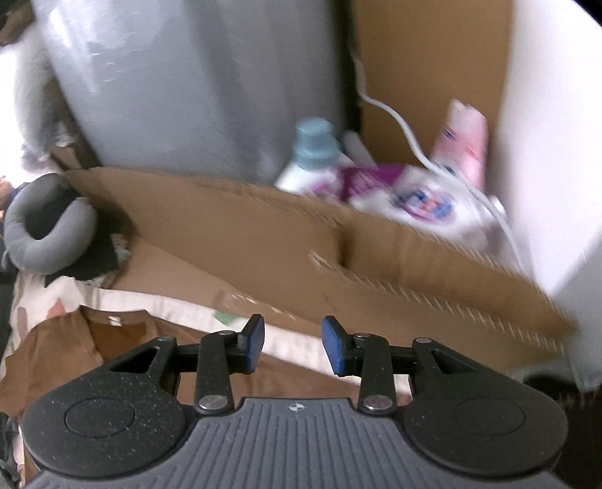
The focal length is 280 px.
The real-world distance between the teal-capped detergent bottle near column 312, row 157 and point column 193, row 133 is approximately 5.4 in.
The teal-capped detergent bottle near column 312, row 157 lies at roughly 11.4 in from the camera.
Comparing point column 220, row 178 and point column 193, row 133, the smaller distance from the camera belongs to point column 193, row 133.
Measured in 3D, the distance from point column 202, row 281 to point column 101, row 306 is 8.7 in.
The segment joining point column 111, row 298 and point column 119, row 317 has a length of 2.5 in.
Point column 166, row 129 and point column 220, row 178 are 3.6 in apart.
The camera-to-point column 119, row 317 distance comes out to 16.4 in.
